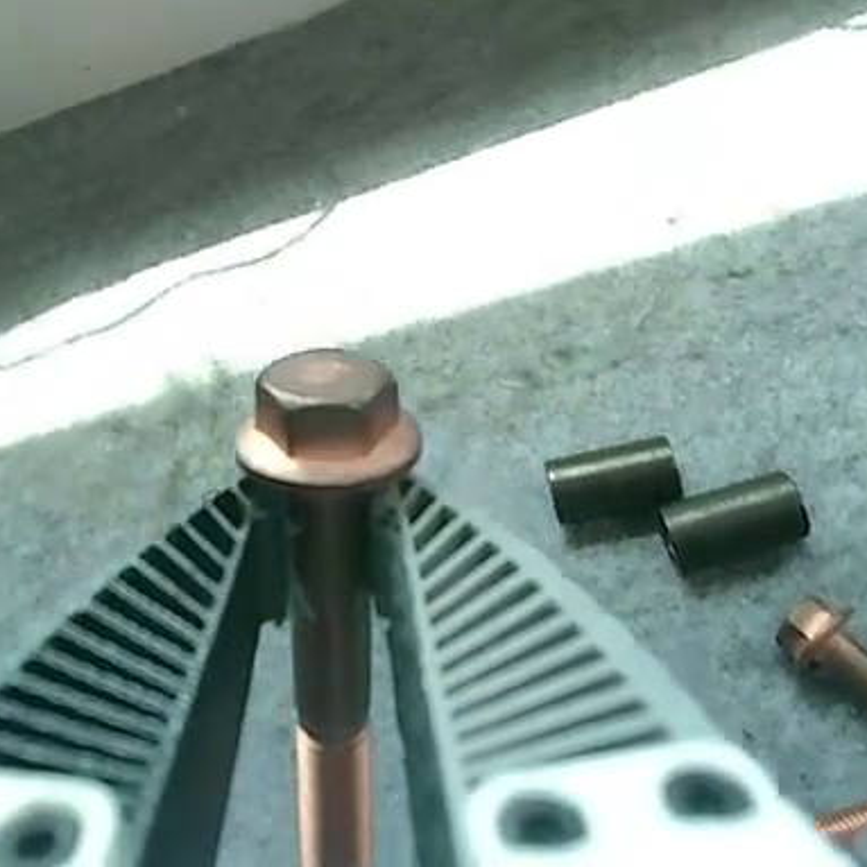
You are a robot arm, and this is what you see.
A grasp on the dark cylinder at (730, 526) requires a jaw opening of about 1.8 cm.
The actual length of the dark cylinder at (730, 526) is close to 3.5 cm.
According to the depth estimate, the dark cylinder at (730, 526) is 26.1 cm from the camera.
